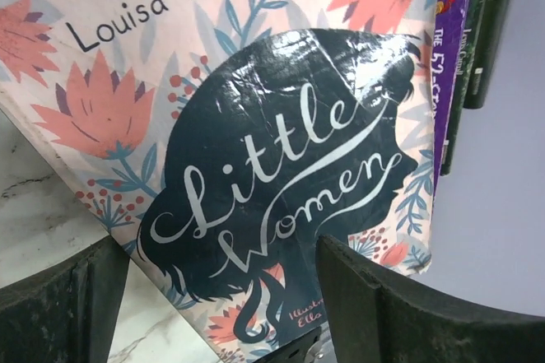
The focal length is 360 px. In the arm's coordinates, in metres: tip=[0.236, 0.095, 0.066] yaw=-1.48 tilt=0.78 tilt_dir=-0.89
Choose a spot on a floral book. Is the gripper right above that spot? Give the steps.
Floral book: at (225, 115)
Going straight down, the gripper lands at: (220, 243)
Offset right in the image ≈ -0.003 m
Offset up in the image ≈ 0.055 m
Image right, in the arm's axes = (cos(yaw), sin(yaw)) = (cos(-1.48), sin(-1.48)) = (0.091, -0.996)
Image up, in the arm's axes = (-sin(yaw), cos(yaw)) = (0.996, 0.091)
Move = offset right × image right + offset up × image up = -0.003 × (0.091, -0.996) + 0.055 × (0.996, 0.091) = (0.055, 0.008) m
Target = tip + move = (0.236, 0.095) + (0.055, 0.008) = (0.291, 0.103) m
Length of the move = √(0.055² + 0.008²) = 0.056 m
Lined up (within 0.02 m)? 0.056 ≥ 0.02, so no
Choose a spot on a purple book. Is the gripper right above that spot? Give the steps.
Purple book: at (453, 30)
Going straight down, the gripper lands at: (220, 243)
Offset right in the image ≈ 0.128 m
Offset up in the image ≈ 0.078 m
Image right, in the arm's axes = (cos(yaw), sin(yaw)) = (cos(-1.48), sin(-1.48)) = (0.091, -0.996)
Image up, in the arm's axes = (-sin(yaw), cos(yaw)) = (0.996, 0.091)
Move = offset right × image right + offset up × image up = 0.128 × (0.091, -0.996) + 0.078 × (0.996, 0.091) = (0.089, -0.120) m
Target = tip + move = (0.236, 0.095) + (0.089, -0.120) = (0.325, -0.025) m
Length of the move = √(0.089² + (-0.120)²) = 0.149 m
Lined up (within 0.02 m)? 0.149 ≥ 0.02, so no
